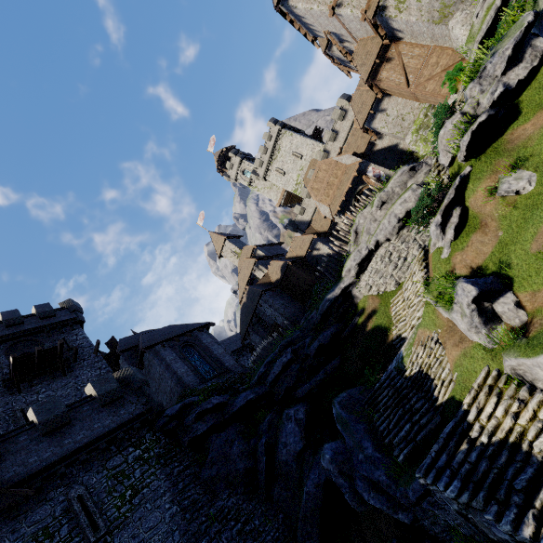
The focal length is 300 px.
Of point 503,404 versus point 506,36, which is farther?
point 506,36

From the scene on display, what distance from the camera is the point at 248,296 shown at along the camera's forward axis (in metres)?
33.3

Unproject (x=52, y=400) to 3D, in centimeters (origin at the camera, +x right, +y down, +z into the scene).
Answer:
(-1242, 728, 1656)

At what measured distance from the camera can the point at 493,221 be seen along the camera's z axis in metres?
11.4

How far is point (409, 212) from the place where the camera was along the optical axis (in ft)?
63.6

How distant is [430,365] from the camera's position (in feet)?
40.0

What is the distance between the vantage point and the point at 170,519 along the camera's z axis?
14742mm

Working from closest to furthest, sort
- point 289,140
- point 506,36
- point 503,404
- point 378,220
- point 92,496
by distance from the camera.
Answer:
point 503,404
point 506,36
point 92,496
point 378,220
point 289,140

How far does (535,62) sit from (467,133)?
127 inches

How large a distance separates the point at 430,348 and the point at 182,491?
14.5m

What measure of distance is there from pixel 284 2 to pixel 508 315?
2926cm

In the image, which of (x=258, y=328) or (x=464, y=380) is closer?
(x=464, y=380)

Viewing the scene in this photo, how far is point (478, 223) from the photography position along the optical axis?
11.9m

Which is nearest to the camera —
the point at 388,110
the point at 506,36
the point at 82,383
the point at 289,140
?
the point at 506,36

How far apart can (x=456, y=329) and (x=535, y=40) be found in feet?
36.0

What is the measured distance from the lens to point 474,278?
37.1 ft

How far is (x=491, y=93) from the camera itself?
11.8m

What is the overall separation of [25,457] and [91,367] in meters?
12.7

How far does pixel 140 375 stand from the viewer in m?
20.5

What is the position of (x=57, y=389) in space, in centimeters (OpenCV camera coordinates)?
(-1735, 949, 2364)

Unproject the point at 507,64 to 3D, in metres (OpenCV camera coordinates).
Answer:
(8.96, -7.89, 11.52)

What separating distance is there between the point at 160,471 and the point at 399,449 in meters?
12.8

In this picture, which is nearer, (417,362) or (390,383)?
(417,362)
